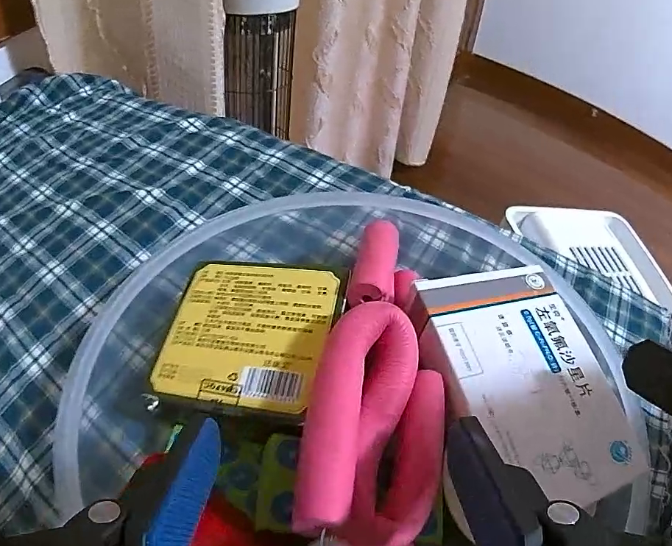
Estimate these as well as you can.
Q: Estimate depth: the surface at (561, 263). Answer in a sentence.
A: Measured from the camera, the surface at (561, 263) is 25.1 cm away.
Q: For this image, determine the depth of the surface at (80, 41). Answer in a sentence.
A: The image puts the surface at (80, 41) at a depth of 41.9 cm.
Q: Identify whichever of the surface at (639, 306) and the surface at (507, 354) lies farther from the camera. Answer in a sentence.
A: As for the surface at (639, 306) and the surface at (507, 354), the farther away is the surface at (639, 306).
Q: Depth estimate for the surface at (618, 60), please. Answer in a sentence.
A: The surface at (618, 60) lies at roughly 180.5 cm from the camera.
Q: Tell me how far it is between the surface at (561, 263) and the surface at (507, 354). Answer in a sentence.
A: A string stretched from the surface at (561, 263) to the surface at (507, 354) would measure 12.9 cm.
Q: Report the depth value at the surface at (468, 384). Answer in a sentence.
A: The surface at (468, 384) appears at a camera distance of 14.3 cm.
